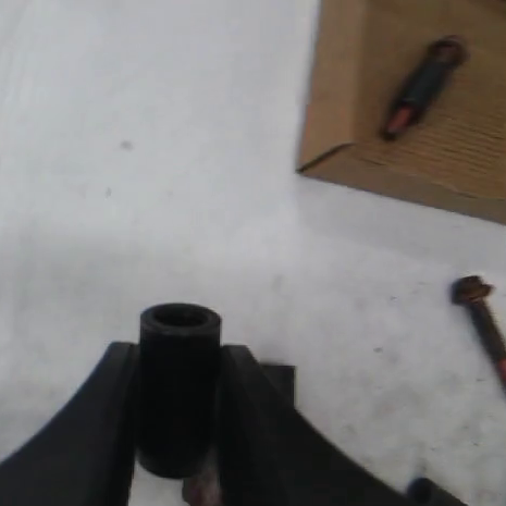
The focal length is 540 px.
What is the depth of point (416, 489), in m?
0.263
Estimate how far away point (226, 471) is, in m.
0.100
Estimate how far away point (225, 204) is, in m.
0.264
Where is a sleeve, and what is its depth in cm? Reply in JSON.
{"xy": [180, 332], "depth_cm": 10.3}
